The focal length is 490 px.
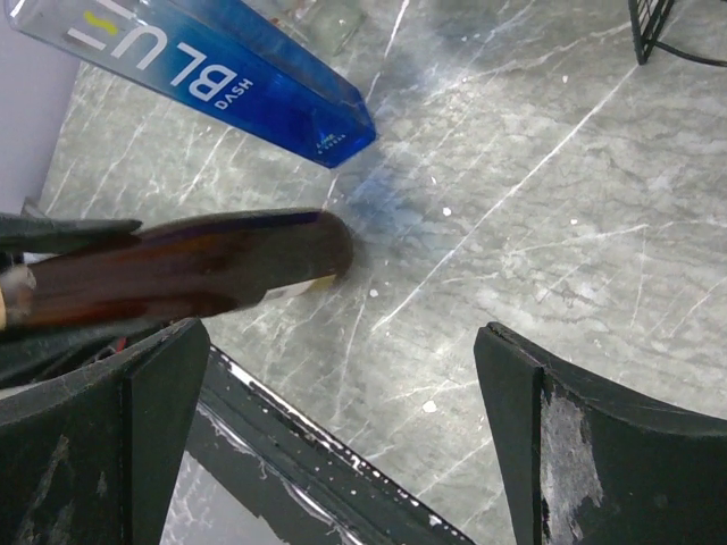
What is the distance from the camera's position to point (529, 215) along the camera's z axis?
372 millimetres

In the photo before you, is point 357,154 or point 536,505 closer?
point 536,505

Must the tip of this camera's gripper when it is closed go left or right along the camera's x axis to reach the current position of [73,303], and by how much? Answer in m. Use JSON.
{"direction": "left", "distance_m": 0.145}

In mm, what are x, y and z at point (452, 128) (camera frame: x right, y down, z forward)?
(74, -119, 408)

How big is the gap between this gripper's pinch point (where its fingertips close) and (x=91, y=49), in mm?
219

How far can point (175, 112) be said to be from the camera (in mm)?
588

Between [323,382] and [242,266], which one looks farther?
[323,382]

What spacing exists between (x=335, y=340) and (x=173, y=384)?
330 mm

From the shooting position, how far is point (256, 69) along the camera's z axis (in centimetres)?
31.3

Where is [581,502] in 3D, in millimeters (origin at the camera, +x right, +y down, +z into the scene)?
(35, 37, 80)

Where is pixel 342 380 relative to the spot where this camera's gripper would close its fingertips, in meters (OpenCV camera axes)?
(-0.012, 0.080, 0.295)

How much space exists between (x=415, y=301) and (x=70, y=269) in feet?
0.83

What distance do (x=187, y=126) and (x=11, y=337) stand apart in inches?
15.27

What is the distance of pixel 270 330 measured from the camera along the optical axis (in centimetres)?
49.0

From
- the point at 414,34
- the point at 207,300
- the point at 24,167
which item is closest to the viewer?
the point at 207,300

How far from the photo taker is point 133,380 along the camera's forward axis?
0.331 ft

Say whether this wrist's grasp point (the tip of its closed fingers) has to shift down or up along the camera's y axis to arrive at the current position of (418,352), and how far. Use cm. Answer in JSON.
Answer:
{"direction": "down", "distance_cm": 4.8}

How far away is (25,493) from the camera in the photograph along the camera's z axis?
69 mm

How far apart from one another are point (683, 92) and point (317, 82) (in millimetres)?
254

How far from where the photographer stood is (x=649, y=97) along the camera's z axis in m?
0.34

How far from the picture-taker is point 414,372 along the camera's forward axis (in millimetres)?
410

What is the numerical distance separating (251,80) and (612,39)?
0.26m

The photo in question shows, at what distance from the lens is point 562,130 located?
0.36 metres

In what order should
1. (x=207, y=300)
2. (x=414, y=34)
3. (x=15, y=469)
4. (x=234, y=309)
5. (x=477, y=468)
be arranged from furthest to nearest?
(x=414, y=34) > (x=477, y=468) > (x=234, y=309) > (x=207, y=300) > (x=15, y=469)

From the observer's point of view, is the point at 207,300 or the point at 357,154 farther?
the point at 357,154

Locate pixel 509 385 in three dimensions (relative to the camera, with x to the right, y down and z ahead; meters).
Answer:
(0.035, 0.027, 0.118)

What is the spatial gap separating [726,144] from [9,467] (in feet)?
1.28
